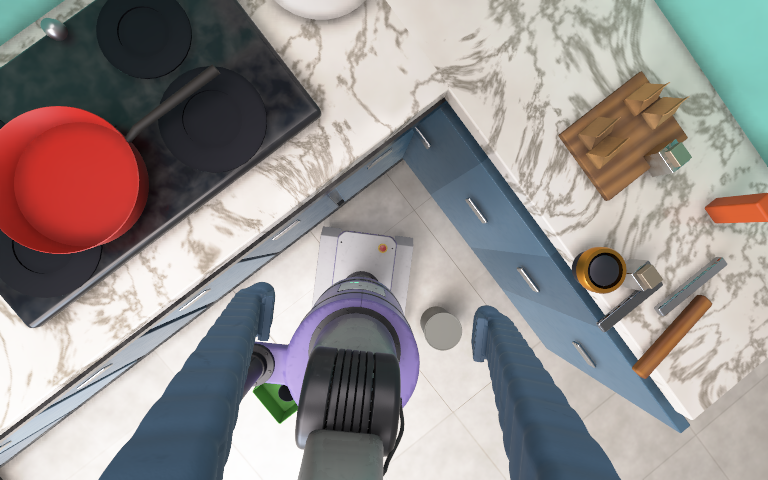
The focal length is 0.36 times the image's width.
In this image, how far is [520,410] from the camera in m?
0.113

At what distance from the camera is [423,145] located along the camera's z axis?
1212 mm

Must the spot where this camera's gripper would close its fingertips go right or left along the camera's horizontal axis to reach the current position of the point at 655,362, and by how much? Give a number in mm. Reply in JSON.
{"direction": "right", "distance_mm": 763}

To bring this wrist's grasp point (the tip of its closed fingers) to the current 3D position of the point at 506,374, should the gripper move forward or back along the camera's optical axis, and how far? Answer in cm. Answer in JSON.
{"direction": "back", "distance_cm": 14.4}

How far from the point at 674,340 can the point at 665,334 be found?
0.077ft

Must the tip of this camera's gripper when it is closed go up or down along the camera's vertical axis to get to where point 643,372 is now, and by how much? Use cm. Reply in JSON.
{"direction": "down", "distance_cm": 29.0}

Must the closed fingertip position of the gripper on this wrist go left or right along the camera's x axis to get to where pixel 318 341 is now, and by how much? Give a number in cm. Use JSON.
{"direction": "left", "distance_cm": 11.2}

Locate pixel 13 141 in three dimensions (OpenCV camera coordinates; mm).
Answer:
(-848, -225, 680)

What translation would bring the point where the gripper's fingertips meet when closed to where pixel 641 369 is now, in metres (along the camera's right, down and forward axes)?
(0.723, 0.282, 0.530)

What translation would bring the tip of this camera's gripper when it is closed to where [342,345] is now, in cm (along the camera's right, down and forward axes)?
(-6.6, 11.5, 24.7)

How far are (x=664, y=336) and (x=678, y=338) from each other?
0.111 ft

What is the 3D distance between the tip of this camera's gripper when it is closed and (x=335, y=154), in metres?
0.593

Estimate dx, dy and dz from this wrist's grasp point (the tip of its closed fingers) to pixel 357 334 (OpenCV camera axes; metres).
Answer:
(-0.041, 0.103, 0.272)

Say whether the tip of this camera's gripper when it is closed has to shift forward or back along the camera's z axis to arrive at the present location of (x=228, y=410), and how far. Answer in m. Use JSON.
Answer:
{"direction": "back", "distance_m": 0.199}

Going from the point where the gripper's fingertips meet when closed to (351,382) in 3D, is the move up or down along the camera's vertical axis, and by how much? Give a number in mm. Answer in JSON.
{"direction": "down", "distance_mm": 120}

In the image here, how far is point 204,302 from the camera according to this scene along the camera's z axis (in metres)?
1.378

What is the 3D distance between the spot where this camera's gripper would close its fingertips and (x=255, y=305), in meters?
0.114

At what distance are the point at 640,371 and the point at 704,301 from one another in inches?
10.49

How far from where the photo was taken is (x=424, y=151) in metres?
1.248

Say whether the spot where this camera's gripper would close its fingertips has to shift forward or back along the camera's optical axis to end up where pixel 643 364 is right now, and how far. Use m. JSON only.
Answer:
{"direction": "forward", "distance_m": 0.532}
